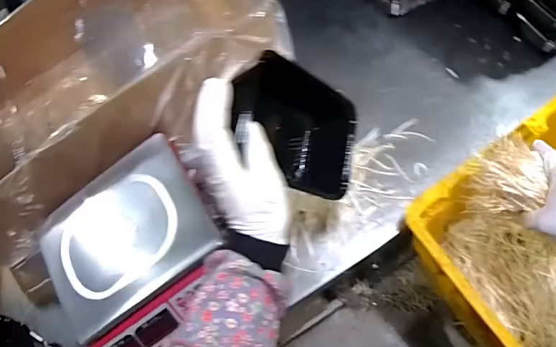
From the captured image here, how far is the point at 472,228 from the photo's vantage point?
738 mm

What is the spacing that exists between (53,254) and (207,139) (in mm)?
448

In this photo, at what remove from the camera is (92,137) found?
25.77 inches

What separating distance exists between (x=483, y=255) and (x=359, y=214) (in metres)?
0.232

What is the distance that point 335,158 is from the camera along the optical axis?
528 mm

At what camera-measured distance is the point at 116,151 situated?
70.6 cm

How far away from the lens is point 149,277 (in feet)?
2.005

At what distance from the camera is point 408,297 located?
135.8cm

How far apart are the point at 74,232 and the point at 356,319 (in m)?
0.966

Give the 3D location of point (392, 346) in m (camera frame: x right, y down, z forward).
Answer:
(0.335, 0.564, 1.314)

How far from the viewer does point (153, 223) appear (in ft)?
2.072

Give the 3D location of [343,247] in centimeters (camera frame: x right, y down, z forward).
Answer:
(9.7, 11.4, 66.7)

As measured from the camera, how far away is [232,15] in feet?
2.912

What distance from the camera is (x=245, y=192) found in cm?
38.9

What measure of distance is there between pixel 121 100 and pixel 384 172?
42.6cm

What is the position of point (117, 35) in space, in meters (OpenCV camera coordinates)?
(-0.398, -0.304, 0.969)
